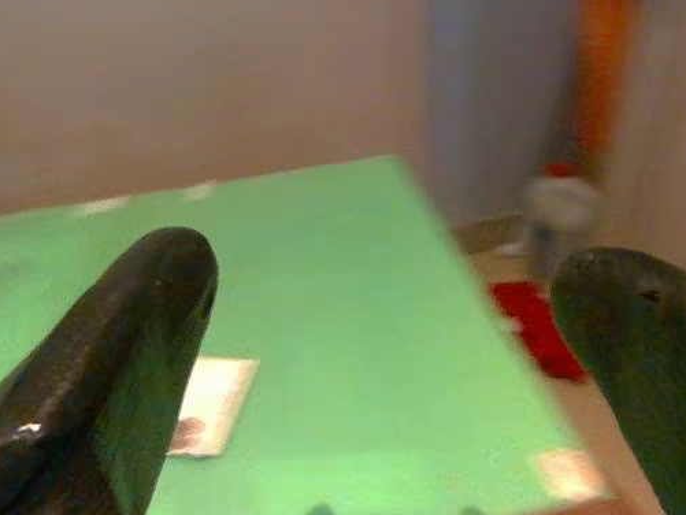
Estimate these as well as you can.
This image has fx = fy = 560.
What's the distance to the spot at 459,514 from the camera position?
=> roughly 28.8 centimetres
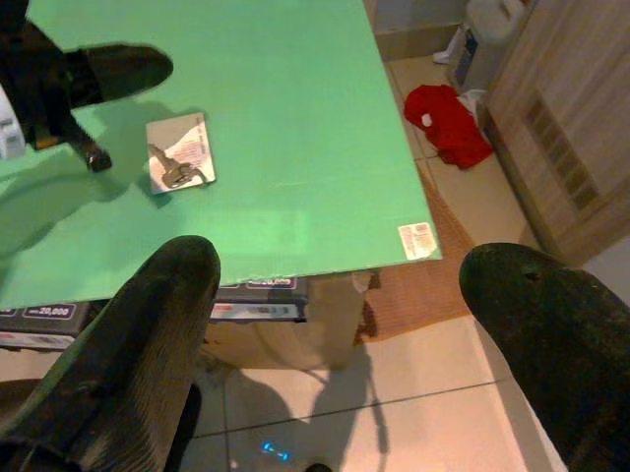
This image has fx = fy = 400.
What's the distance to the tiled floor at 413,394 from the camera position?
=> roughly 78.3 centimetres
